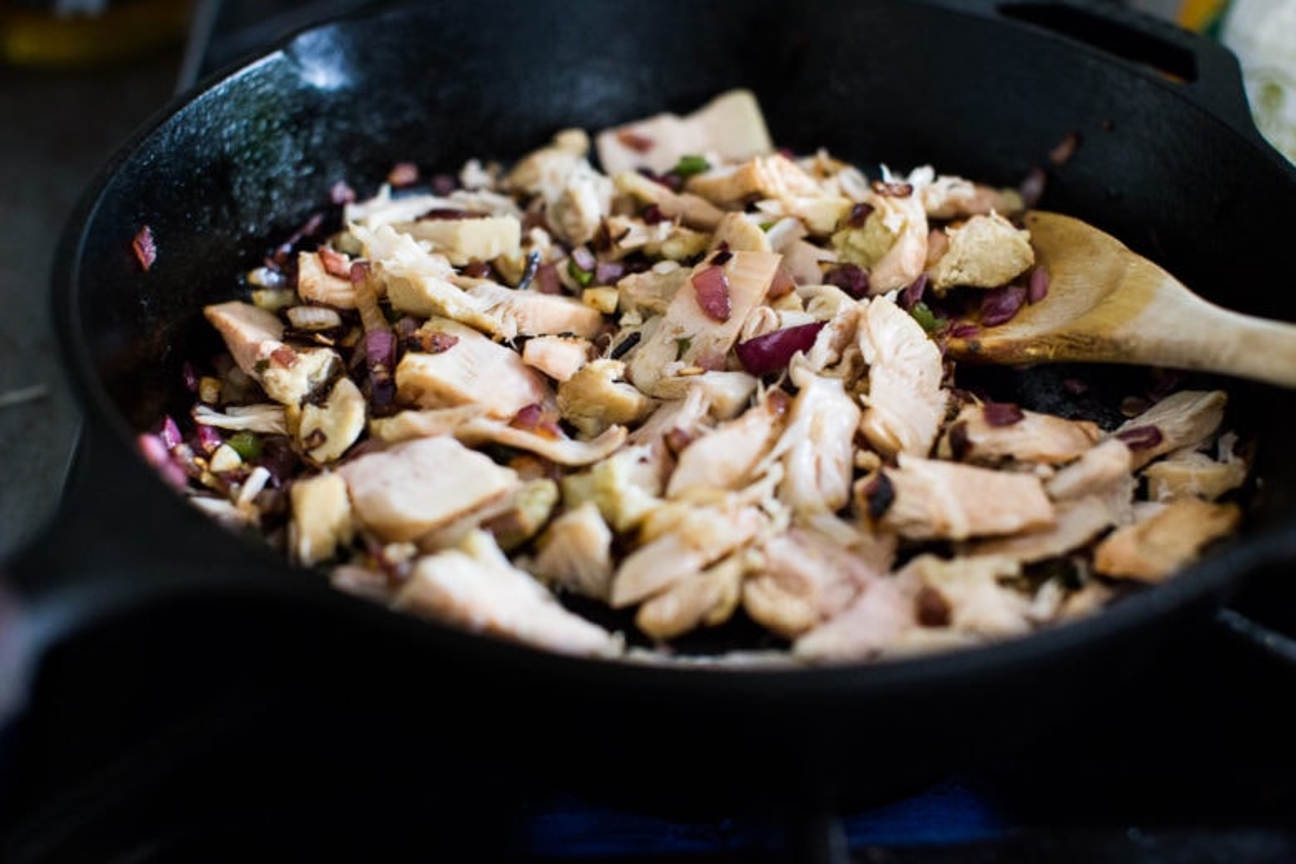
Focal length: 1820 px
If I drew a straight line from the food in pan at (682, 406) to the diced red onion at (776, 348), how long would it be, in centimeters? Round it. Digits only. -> 3
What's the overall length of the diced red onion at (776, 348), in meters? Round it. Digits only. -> 0.02
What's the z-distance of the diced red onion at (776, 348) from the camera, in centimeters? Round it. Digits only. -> 43
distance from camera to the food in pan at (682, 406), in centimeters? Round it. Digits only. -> 41
